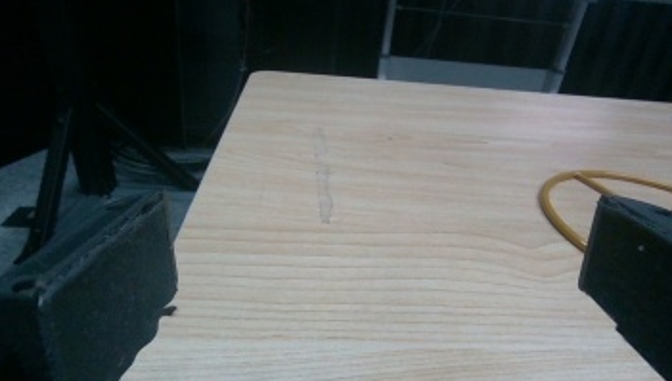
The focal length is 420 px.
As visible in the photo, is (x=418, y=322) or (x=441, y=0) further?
(x=441, y=0)

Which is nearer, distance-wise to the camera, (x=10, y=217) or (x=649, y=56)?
(x=10, y=217)

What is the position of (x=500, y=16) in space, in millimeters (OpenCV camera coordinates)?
(737, -780, 1849)

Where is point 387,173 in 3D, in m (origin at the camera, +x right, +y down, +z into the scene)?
(0.039, -0.013, 0.311)

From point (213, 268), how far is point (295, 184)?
0.10 meters

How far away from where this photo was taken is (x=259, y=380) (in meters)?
0.15

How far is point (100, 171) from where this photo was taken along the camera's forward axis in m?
1.25

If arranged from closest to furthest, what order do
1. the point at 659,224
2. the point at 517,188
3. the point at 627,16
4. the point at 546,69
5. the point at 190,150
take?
the point at 659,224, the point at 517,188, the point at 190,150, the point at 546,69, the point at 627,16

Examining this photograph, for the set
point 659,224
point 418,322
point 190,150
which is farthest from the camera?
point 190,150

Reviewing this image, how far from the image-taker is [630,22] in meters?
2.01

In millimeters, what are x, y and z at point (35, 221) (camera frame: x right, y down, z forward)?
(-739, 75, 1012)

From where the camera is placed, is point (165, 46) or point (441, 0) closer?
point (165, 46)

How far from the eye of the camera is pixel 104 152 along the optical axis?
4.130 ft

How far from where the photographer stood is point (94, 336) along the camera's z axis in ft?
0.21

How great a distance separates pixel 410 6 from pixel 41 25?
1297mm

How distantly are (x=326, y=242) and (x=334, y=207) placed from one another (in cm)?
3.6

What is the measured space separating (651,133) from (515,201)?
288 mm

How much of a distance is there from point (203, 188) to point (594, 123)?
43.0cm

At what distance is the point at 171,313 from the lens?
7.06 inches

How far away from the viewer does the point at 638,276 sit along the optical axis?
7.6 cm

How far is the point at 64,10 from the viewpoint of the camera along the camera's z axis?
42.02 inches

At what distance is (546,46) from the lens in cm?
191.0

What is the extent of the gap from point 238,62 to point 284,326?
141.6 cm
